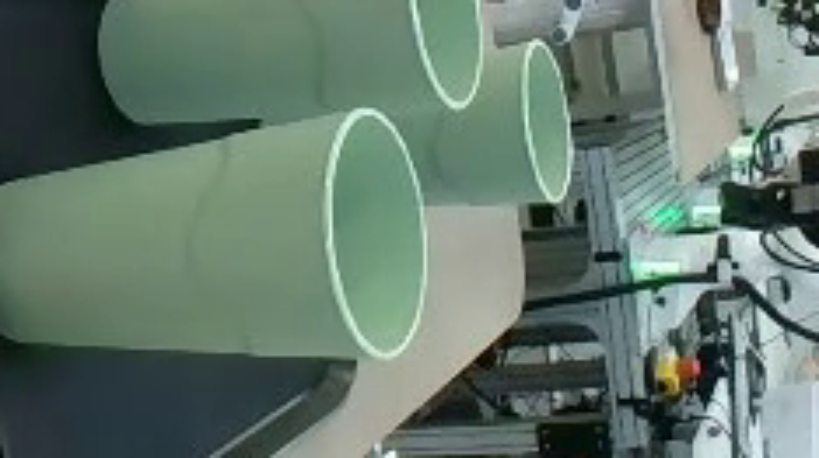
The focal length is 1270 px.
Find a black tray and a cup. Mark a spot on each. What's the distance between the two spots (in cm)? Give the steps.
Black tray: pixel (110, 442), depth ≈ 54.0 cm
Cup: pixel (267, 242), depth ≈ 40.4 cm
Difference in the image plane ≈ 12.8 cm
Depth difference = 54.0 − 40.4 = 13.6 cm
Total distance = √(difference in the image plane² + depth difference²) = √(12.8² + 13.6²) = 18.7 cm
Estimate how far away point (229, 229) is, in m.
0.413
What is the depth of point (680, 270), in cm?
252.2
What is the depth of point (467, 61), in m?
0.558
